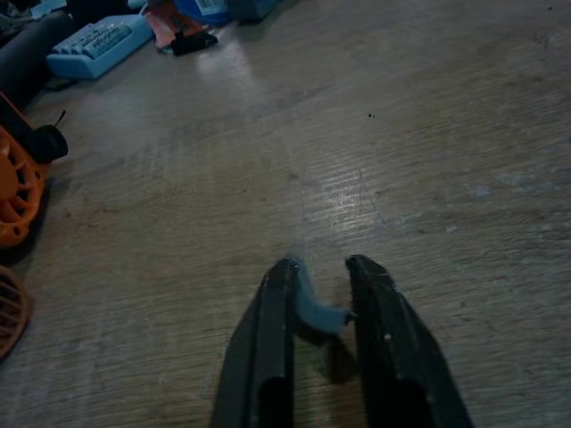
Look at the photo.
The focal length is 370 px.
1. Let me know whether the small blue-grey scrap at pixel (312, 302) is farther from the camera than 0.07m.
Yes
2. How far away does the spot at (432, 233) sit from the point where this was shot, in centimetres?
13.1cm
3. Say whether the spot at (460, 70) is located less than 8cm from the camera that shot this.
No
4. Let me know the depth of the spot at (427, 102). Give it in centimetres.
18.5cm
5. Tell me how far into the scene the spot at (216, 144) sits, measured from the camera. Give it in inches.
7.9in
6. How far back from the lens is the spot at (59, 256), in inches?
6.6in
